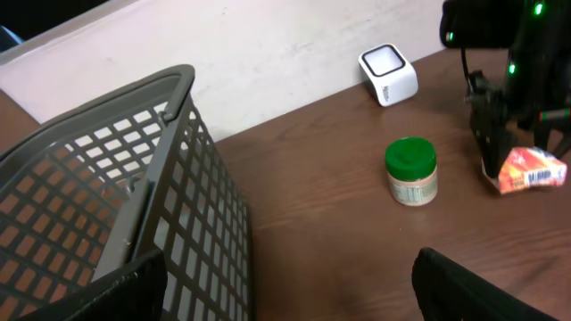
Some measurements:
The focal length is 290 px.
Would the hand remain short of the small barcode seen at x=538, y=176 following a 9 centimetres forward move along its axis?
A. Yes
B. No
A.
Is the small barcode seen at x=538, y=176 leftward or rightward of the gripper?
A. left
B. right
B.
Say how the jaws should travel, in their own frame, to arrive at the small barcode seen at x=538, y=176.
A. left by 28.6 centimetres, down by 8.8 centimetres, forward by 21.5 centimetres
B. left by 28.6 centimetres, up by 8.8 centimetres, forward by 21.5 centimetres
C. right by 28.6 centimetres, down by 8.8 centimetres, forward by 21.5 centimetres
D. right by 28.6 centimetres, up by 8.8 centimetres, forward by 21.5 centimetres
C.
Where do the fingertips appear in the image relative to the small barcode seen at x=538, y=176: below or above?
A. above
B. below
B.
